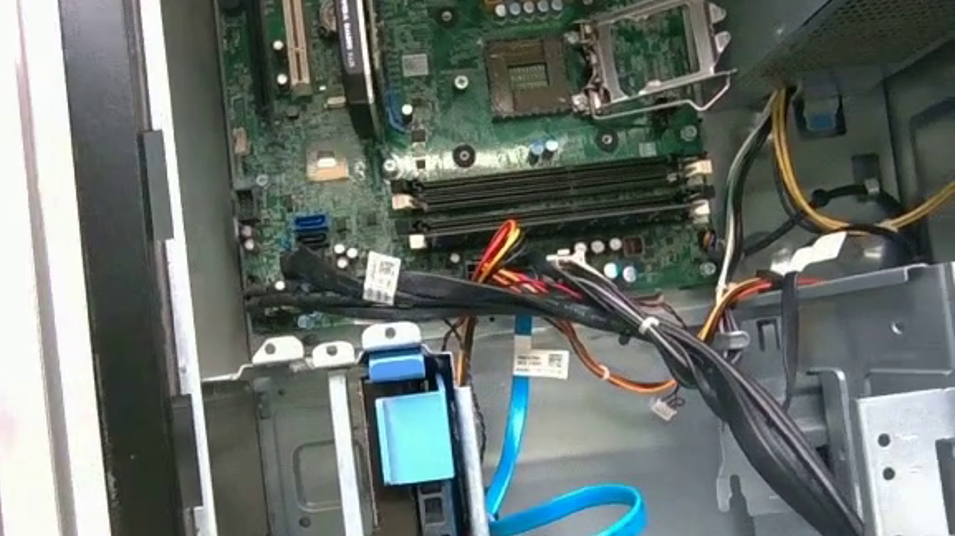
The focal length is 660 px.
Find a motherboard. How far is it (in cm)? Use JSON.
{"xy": [431, 86], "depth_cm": 34.3}
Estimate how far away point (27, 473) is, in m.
0.35
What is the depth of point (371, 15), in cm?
27.3
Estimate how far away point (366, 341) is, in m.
0.20
